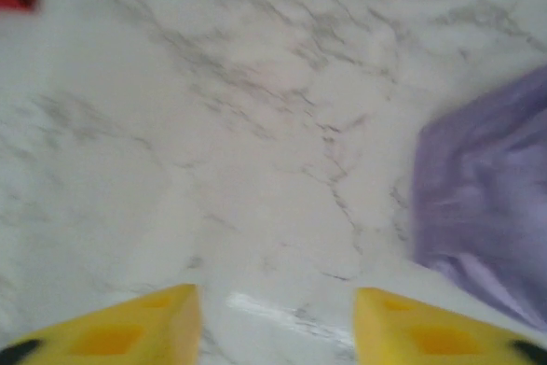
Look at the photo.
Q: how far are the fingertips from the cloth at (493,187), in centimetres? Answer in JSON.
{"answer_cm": 15.6}

